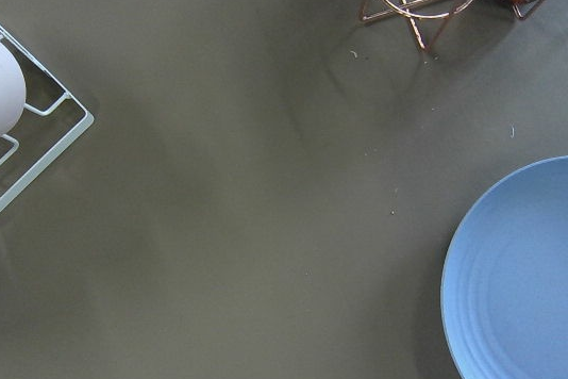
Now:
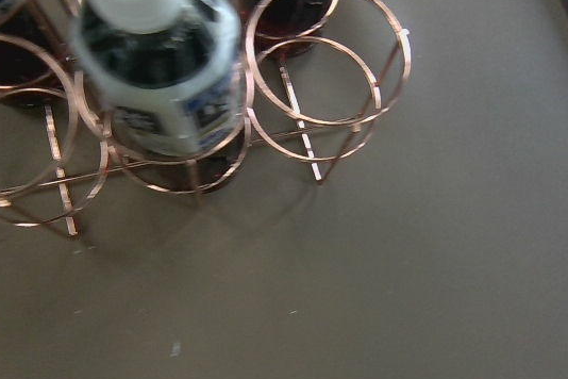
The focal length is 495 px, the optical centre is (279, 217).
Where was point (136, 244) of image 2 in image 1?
[470, 52]
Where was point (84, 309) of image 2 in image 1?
[438, 105]
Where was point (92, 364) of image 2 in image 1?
[451, 146]
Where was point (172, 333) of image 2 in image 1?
[511, 119]
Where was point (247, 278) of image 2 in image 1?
[564, 73]
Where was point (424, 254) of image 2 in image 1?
out of view
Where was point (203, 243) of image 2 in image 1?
[524, 47]
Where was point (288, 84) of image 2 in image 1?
out of view
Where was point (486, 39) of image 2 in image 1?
out of view
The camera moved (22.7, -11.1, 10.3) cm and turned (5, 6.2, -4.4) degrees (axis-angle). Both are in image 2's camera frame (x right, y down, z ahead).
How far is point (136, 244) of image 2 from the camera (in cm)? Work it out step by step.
In image 1: (470, 52)
Lens distortion: small
With the camera's turn undone = (470, 52) rotated by (-5, -6.2, 4.4) degrees = (417, 116)
Parallax in x = 417 - 136 = 281 px
Pixels from centre = 417 - 279 = 138 px
Depth = (focal length * move right - pixels from centre * move ahead) / parallax = (495 * 22.7 - 138 * 10.3) / 281 = (11236.5 - 1421.4) / 281 = 9815.1 / 281 = 34.9 cm
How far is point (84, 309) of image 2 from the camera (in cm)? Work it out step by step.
In image 1: (438, 105)
Lens distortion: small
With the camera's turn undone = (438, 105) rotated by (-5, -6.2, 4.4) degrees = (385, 162)
Parallax in x = 385 - 84 = 301 px
Pixels from centre = 385 - 279 = 106 px
Depth = (focal length * move right - pixels from centre * move ahead) / parallax = (495 * 22.7 - 106 * 10.3) / 301 = (11236.5 - 1091.8) / 301 = 10144.7 / 301 = 33.7 cm
